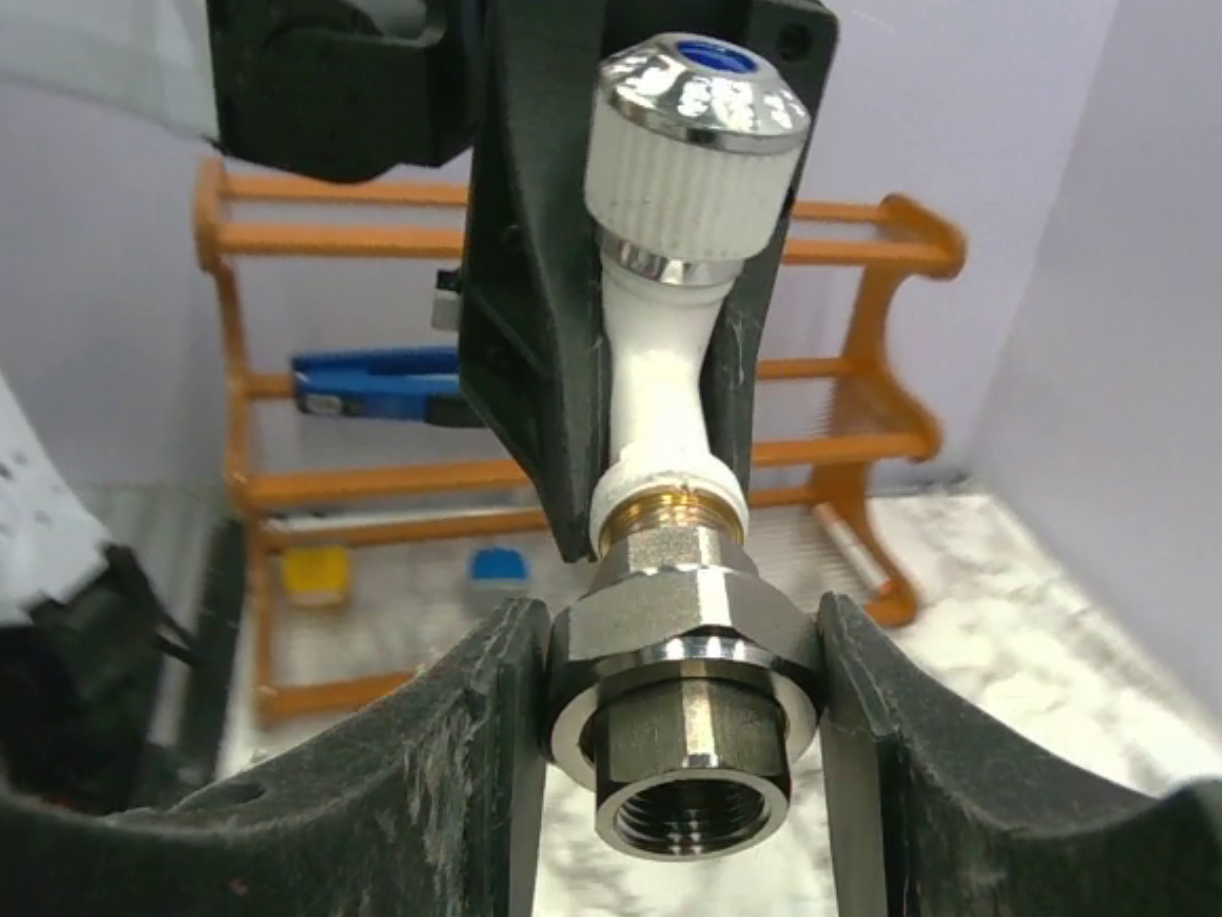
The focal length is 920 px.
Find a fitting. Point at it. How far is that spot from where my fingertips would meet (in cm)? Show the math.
Where the fingertips would meet: pixel (685, 615), depth ≈ 14.9 cm
Fitting: pixel (683, 681), depth ≈ 11.9 cm
Ahead = object depth − fingertip depth = 11.9 − 14.9 = -3.0 cm
Right of the fingertips ≈ 0.1 cm
Down from the fingertips ≈ 0.5 cm
Distance = √(ahead² + right² + down²) = √((-3.0)² + 0.1² + 0.5²) = 3.0 cm
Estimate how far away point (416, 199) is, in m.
0.58
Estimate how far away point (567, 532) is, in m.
0.18
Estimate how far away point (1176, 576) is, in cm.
76.1
